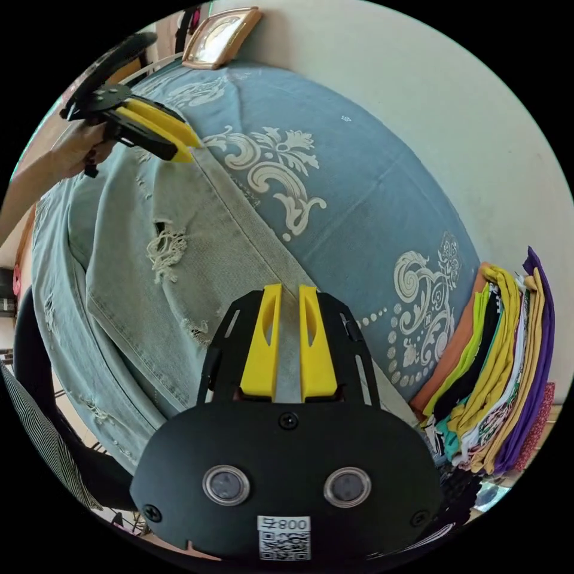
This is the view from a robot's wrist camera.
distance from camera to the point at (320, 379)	6.3 centimeters
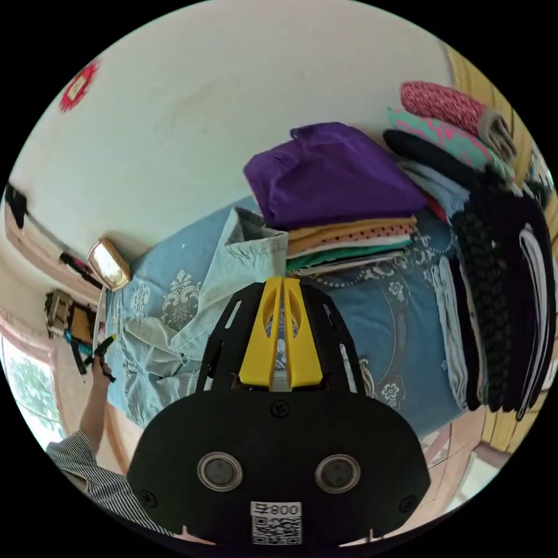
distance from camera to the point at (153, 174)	45.5 centimeters
